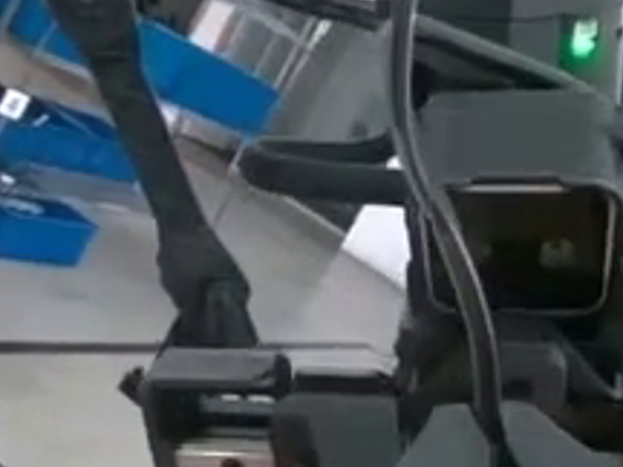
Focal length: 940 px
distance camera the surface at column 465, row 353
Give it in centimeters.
22.0
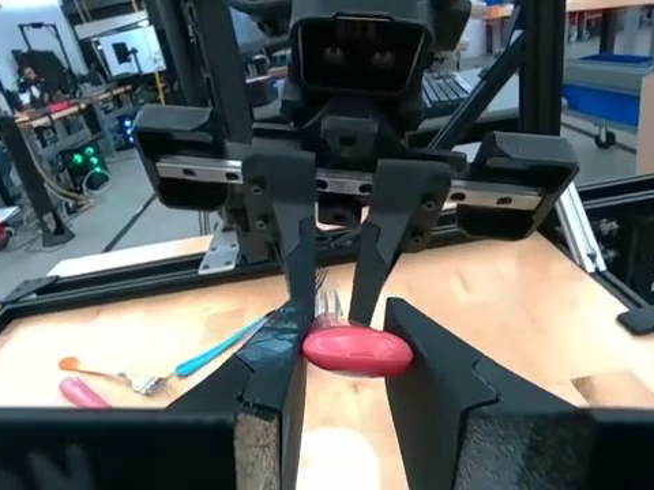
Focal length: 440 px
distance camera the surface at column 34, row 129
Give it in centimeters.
418.8
